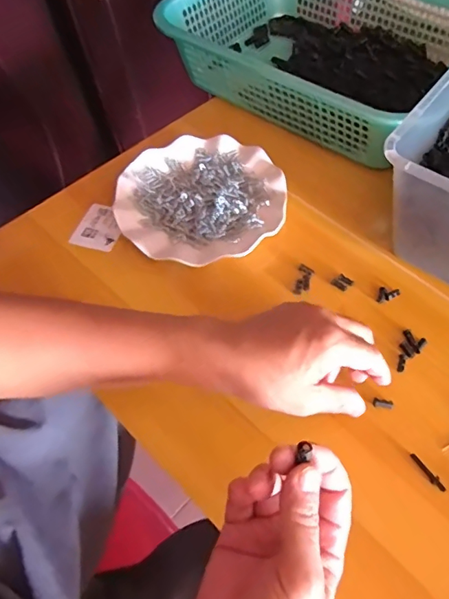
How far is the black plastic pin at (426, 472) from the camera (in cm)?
38.4
